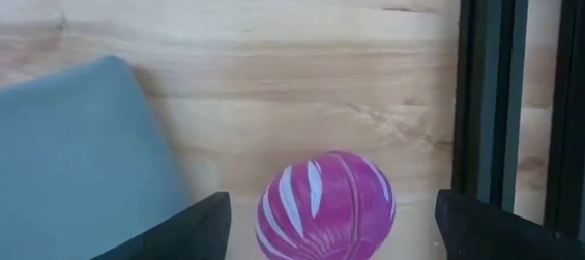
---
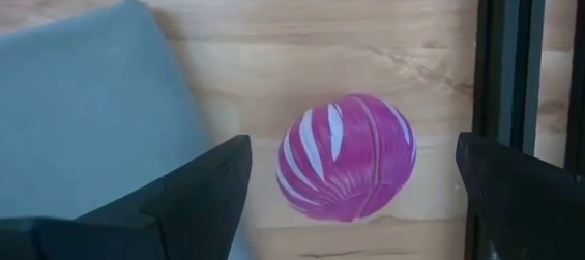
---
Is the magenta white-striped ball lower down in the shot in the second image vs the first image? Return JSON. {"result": "no"}
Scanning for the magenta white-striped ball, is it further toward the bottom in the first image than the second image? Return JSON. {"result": "yes"}
